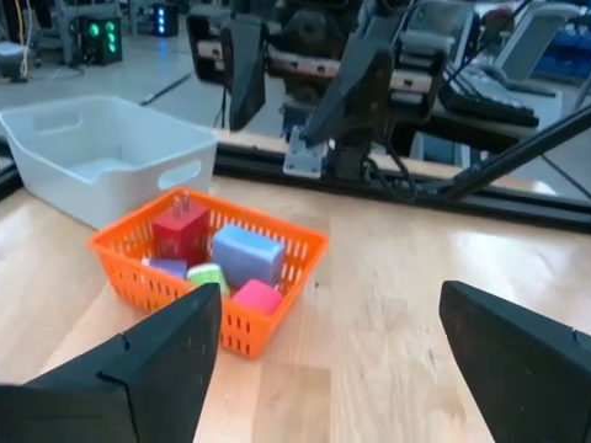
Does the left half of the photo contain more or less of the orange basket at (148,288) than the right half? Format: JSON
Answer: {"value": "more"}
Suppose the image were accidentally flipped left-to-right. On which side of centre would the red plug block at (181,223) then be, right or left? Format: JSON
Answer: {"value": "right"}
